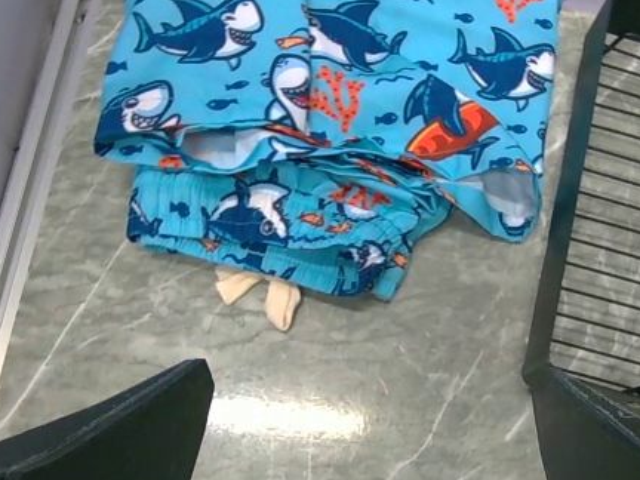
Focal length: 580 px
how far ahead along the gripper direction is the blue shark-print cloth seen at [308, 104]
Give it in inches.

10.2

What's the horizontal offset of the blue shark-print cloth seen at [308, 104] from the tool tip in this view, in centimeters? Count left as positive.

+5.2

